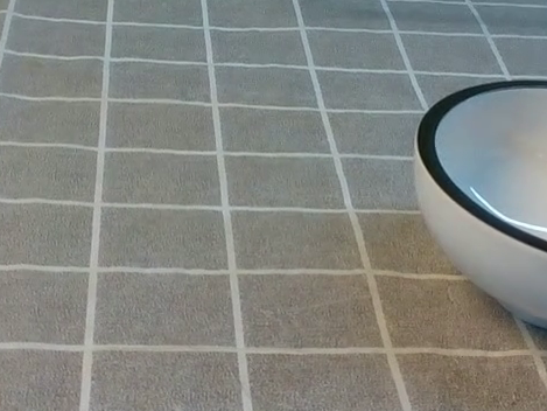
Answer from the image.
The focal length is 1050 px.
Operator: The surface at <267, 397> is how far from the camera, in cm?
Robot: 31.2 centimetres.
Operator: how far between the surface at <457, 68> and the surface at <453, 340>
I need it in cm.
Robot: 19.8 centimetres.
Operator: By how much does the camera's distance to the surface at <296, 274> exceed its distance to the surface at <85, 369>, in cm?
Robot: 4.7 centimetres.
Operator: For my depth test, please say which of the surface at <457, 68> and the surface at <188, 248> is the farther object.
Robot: The surface at <457, 68>.
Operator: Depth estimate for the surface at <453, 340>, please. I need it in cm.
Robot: 34.3 centimetres.
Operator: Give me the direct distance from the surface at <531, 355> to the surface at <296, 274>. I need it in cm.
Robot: 8.1 centimetres.
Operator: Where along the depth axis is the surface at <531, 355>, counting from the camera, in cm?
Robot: 34.0 centimetres.
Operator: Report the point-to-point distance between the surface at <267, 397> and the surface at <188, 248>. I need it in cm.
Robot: 7.5 centimetres.
